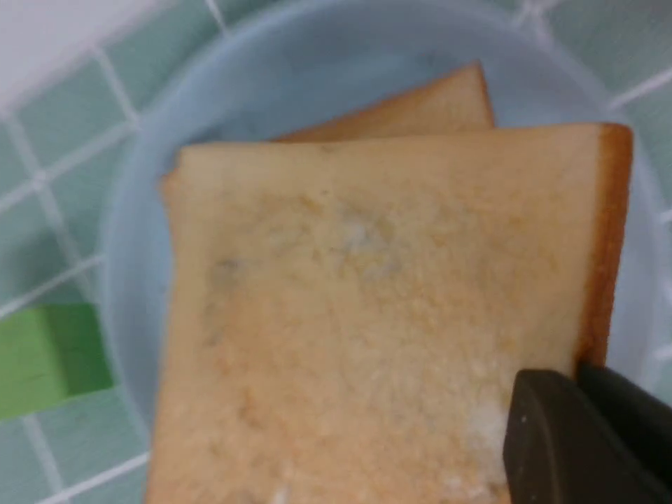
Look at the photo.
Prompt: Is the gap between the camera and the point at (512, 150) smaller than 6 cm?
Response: No.

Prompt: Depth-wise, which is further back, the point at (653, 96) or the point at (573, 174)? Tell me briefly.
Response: The point at (653, 96), I'd say.

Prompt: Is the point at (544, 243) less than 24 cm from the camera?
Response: Yes.

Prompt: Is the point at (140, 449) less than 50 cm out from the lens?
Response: Yes.

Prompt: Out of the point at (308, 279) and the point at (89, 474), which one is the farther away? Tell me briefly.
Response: Looks like the point at (89, 474).

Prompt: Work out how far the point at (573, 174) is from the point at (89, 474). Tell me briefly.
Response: Close to 21.3 cm.

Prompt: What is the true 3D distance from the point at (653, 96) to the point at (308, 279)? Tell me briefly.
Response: Close to 13.4 cm.

